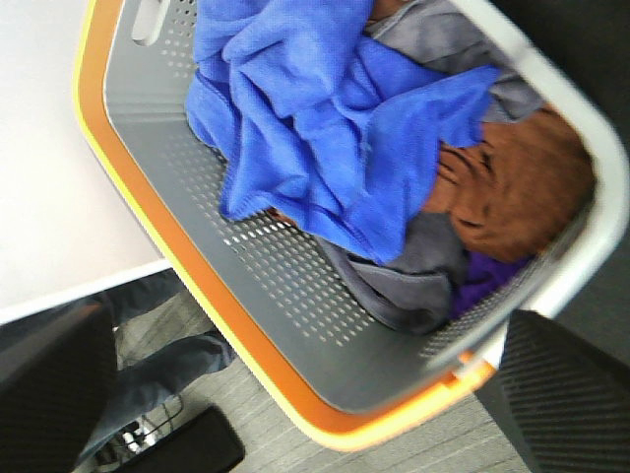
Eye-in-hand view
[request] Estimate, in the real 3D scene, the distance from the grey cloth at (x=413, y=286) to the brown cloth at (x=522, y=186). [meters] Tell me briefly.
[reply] 0.11 m or so.
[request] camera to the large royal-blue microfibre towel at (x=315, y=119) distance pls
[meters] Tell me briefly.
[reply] Roughly 0.41 m.
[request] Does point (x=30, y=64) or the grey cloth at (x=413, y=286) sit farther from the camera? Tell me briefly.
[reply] Looks like point (x=30, y=64).
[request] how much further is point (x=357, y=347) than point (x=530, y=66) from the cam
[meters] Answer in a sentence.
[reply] It's 0.18 m deeper.
